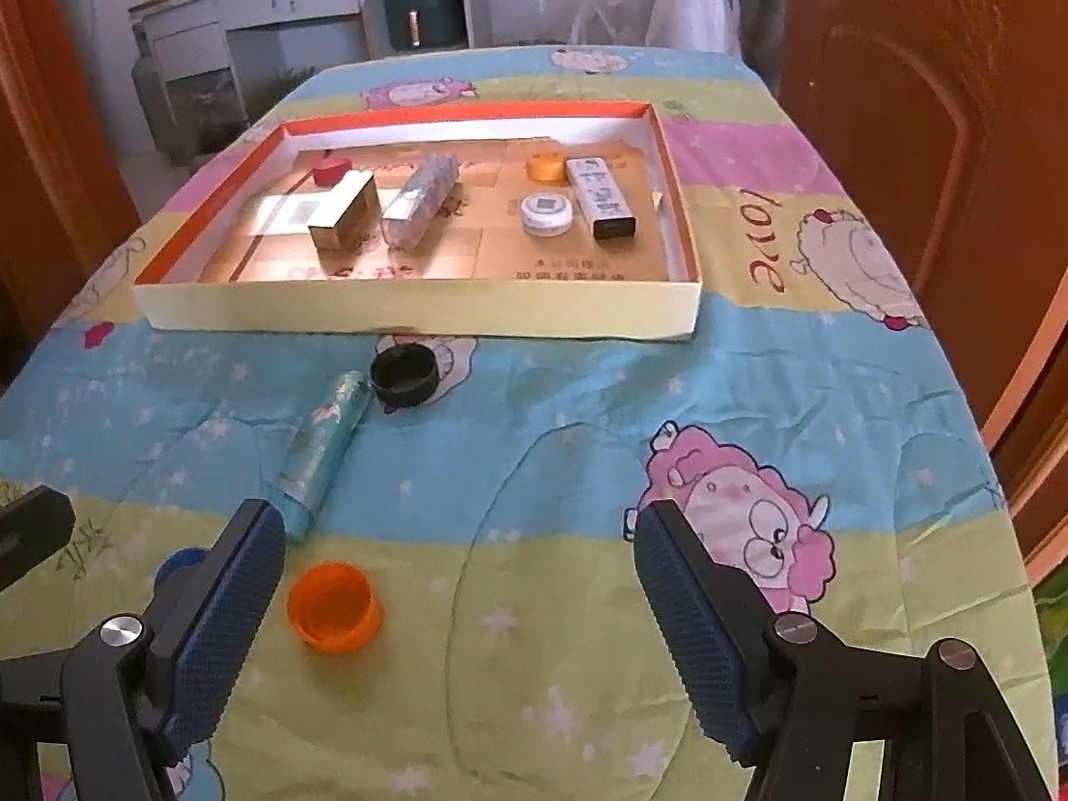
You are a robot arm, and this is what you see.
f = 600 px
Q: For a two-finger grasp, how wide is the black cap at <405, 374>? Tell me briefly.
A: Maybe 3.1cm.
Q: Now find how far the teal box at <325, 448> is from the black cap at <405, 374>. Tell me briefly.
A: It's about 5.3cm.
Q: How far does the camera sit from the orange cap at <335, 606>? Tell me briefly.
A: The depth is 18.3cm.
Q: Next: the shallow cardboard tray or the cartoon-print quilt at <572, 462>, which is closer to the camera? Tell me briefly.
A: Closer: the cartoon-print quilt
